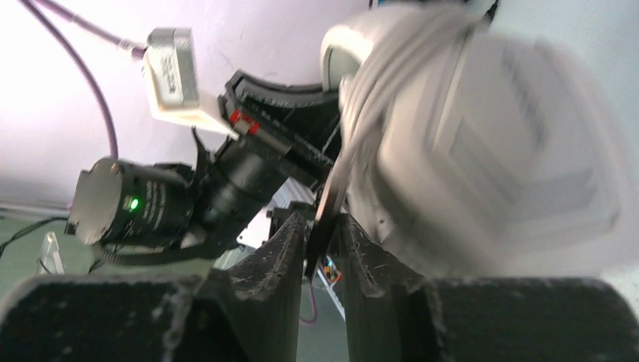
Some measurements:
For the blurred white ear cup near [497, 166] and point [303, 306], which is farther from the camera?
Point [303, 306], by depth.
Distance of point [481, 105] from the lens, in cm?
Roughly 11.9 cm.
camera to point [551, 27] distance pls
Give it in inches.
15.4 in, roughly.
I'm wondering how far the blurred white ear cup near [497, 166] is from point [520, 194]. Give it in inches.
Roughly 0.5 in.
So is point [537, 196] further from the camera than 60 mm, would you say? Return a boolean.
True
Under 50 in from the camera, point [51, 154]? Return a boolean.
True
